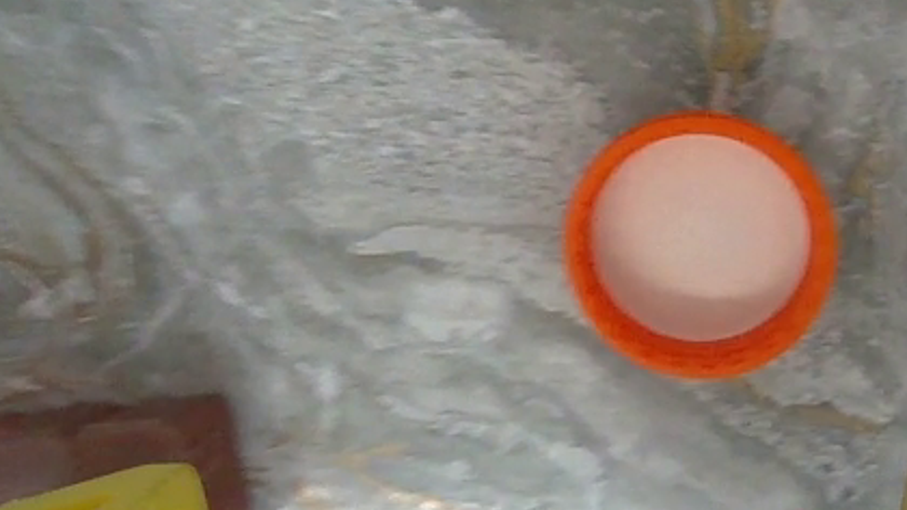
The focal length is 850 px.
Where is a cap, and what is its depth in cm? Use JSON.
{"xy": [700, 227], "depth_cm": 17.2}
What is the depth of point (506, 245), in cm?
18.4
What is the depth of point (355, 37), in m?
0.184
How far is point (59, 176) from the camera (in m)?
0.204
